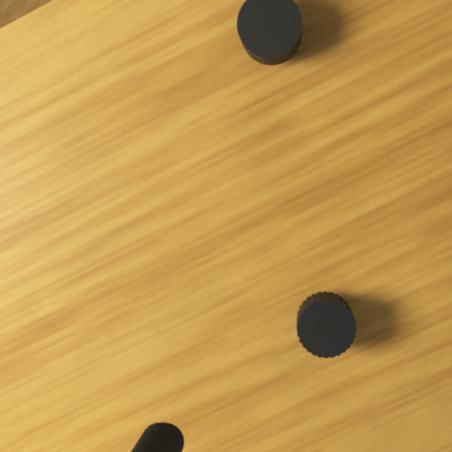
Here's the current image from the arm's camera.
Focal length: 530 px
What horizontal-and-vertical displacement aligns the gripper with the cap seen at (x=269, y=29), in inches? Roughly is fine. Left: 1 in and up: 5 in
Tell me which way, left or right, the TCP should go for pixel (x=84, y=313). Left
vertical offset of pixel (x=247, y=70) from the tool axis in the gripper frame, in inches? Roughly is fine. Up: 5 in
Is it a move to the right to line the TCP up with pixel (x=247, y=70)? Nope
